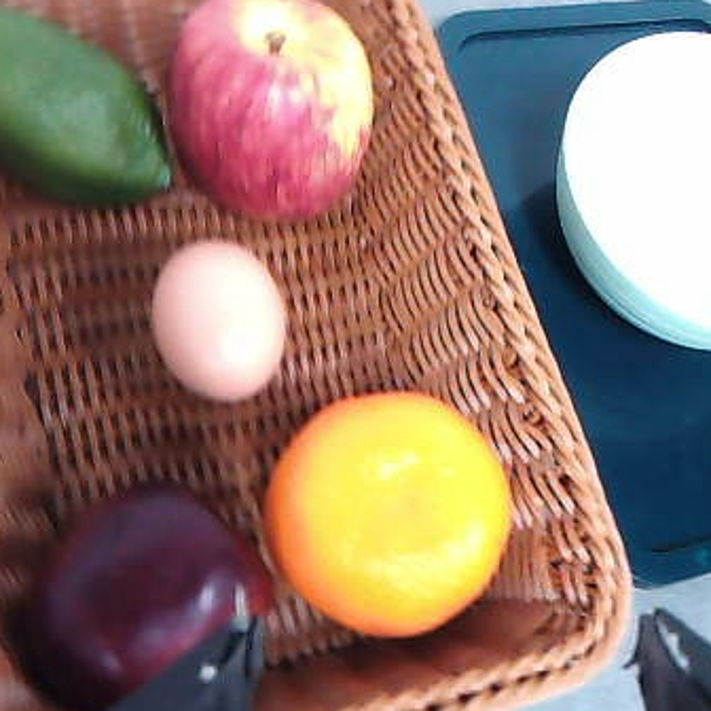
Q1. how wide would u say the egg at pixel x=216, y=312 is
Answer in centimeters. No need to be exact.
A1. Probably around 4 cm.

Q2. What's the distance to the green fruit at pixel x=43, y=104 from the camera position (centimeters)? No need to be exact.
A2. I'd say 31 cm.

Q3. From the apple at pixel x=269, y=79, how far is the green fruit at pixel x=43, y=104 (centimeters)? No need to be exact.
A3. About 7 cm apart.

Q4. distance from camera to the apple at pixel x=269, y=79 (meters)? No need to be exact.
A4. Depth: 0.31 m.

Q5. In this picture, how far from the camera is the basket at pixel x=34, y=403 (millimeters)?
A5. It's 327 mm away.

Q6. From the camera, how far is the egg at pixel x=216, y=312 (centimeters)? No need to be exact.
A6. It's 31 cm away.

